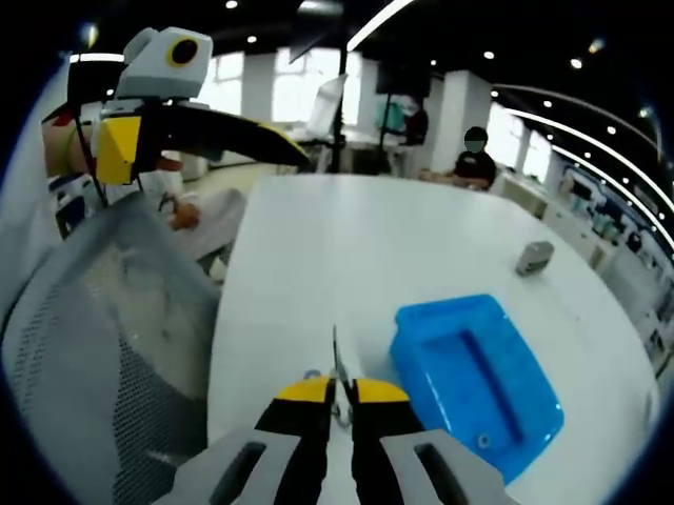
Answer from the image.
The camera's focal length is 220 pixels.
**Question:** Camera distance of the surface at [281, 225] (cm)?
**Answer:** 38 cm

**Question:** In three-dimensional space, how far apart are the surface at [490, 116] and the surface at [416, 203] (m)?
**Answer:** 4.02 m

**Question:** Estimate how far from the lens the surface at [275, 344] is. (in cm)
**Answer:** 20 cm

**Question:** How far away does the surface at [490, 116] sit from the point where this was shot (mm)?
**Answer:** 2547 mm

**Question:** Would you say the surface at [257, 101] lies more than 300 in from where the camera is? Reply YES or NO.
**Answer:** NO

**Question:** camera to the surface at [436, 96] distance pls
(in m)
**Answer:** 3.10 m

